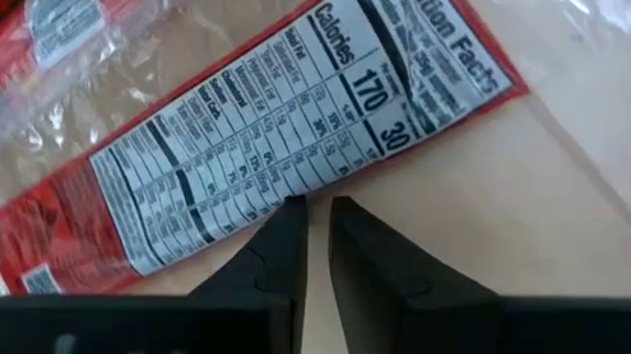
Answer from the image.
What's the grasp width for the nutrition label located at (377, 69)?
3.6 cm
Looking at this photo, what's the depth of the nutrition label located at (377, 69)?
9.0 cm
